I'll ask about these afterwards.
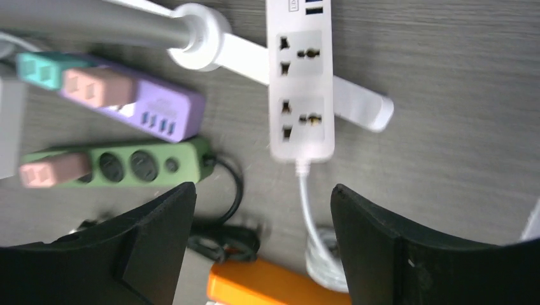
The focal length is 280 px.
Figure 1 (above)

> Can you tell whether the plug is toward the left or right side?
Left
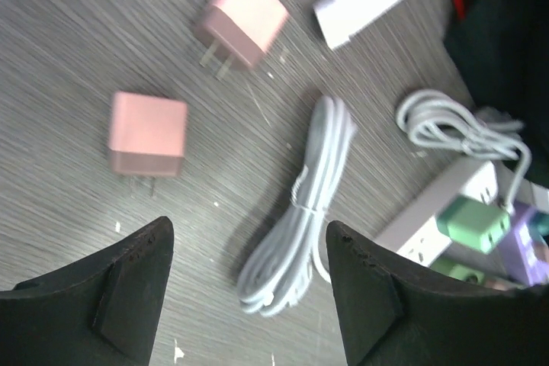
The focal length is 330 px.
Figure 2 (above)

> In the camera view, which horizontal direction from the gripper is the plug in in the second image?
Right
